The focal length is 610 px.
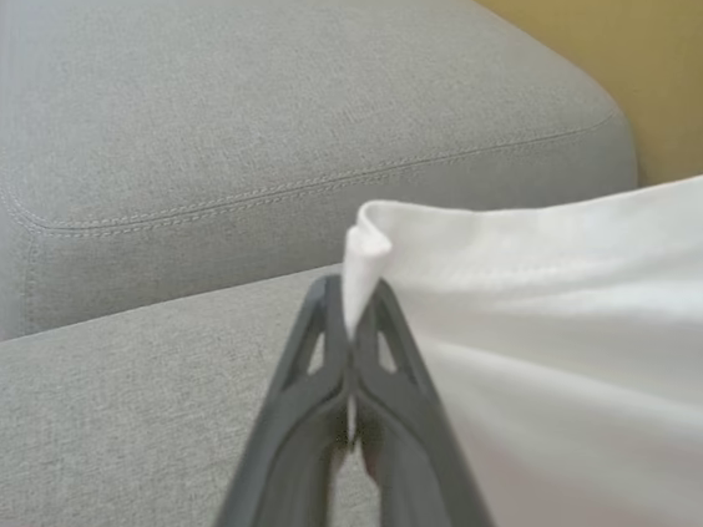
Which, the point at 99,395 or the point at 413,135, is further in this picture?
the point at 413,135

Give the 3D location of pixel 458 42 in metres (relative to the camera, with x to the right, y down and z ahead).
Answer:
(0.102, -0.211, 0.576)

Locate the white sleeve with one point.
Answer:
(646, 365)

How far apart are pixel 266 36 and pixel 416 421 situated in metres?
0.530

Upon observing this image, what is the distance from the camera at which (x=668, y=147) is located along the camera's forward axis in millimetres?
591

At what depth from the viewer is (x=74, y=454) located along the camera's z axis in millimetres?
225

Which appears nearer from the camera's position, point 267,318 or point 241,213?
point 267,318

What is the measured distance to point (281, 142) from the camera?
1.476ft

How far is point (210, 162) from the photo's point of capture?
0.432 m

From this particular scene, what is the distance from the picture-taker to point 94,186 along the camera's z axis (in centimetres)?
41.3

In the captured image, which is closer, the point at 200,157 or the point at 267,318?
the point at 267,318

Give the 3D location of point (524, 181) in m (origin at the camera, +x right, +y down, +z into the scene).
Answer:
(0.143, -0.068, 0.504)

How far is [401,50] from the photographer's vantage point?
55.0 cm

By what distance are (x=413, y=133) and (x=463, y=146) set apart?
4.2cm

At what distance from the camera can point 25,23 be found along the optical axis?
63.2cm

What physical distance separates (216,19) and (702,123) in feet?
1.531

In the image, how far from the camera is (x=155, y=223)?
0.407 m

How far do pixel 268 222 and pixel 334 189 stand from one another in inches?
2.16
